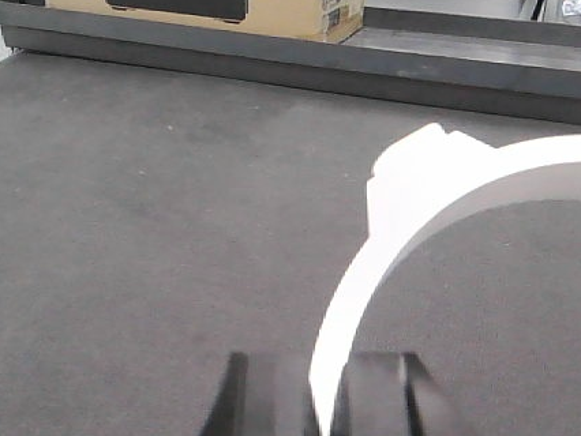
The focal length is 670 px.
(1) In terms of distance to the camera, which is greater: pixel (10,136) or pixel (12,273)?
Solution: pixel (10,136)
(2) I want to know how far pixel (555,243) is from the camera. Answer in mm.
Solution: 680 millimeters
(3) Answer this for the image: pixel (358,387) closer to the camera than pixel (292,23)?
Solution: yes
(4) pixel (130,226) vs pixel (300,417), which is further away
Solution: pixel (130,226)
